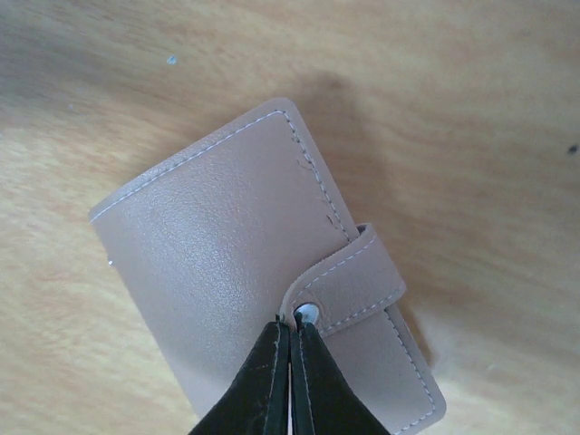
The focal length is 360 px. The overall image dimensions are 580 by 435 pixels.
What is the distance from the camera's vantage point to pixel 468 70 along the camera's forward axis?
0.340ft

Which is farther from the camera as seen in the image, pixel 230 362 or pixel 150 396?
pixel 150 396

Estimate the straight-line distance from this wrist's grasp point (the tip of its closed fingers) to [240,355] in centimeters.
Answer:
1.6

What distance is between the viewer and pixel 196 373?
106 millimetres

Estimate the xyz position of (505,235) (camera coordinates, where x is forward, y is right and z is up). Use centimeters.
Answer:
(10.8, 6.6, -0.6)

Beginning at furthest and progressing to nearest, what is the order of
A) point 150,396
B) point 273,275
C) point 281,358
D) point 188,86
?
point 150,396 > point 188,86 > point 273,275 > point 281,358

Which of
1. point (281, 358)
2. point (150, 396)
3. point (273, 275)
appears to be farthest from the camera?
point (150, 396)

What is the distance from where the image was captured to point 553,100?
100mm

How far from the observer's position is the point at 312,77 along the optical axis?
0.369ft

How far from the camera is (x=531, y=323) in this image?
0.11 meters

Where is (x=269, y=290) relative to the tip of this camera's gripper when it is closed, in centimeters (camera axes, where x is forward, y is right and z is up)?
(0.0, -0.5, 1.4)

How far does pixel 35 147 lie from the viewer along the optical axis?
0.448ft

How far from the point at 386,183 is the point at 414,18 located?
4.9cm

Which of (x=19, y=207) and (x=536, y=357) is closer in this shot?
(x=536, y=357)

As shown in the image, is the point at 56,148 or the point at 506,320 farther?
the point at 56,148

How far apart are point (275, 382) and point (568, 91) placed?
110 mm

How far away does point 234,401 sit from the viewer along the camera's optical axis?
0.187 ft

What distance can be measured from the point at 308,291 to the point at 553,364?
8.4cm

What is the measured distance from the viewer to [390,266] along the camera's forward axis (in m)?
0.10

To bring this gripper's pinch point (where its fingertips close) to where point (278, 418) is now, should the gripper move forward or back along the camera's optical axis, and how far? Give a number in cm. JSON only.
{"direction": "back", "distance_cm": 3.4}

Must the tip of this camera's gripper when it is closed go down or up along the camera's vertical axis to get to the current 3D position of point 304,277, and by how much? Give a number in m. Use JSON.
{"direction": "up", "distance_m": 0.018}

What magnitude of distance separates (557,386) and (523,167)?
0.229ft

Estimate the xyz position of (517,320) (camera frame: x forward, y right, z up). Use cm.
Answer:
(11.0, 7.2, -3.3)

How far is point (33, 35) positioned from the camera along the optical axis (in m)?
0.13

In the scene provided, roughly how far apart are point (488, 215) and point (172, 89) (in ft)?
0.36

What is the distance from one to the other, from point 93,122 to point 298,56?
7.8 cm

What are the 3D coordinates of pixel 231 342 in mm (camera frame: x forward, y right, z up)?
(100, -16, -36)
